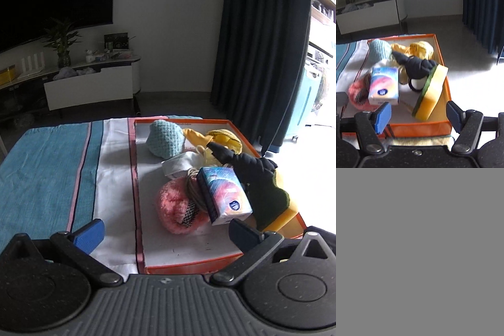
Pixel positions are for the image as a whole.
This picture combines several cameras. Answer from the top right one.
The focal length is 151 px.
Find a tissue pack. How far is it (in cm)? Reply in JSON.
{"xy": [384, 84], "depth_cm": 26.5}
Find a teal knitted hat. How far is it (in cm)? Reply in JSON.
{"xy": [379, 51], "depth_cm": 40.9}
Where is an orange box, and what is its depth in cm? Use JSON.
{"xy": [421, 126], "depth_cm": 23.0}
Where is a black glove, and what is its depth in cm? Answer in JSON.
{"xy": [417, 66], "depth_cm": 29.6}
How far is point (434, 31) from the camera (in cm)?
155.1
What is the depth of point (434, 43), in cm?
46.5
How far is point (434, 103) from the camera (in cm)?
23.8
